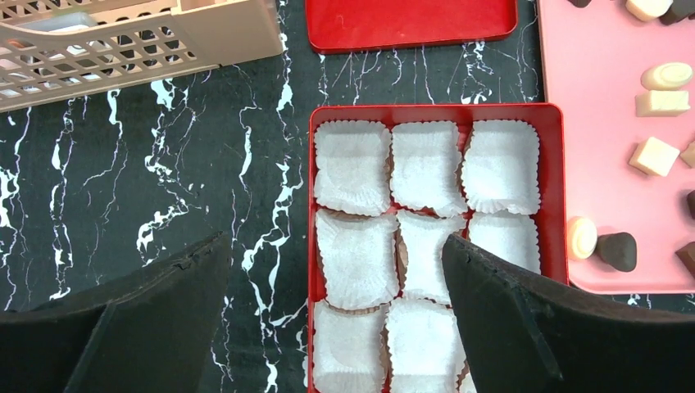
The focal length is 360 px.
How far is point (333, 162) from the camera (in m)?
0.333
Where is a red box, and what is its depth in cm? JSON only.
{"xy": [542, 114], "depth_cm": 28.6}
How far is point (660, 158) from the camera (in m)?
0.305
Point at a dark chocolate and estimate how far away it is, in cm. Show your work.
Position in the image: (616, 245)
Endpoints: (615, 233), (615, 268)
Size in pixels = 268 − 233 = 35 px
Actual size ≈ 3.0 cm
Depth = focal length × actual size ÷ size in pixels = 360 × 3.0 ÷ 35 = 30.9 cm
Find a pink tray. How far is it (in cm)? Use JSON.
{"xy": [601, 47], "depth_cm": 33.2}
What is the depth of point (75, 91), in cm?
35.1
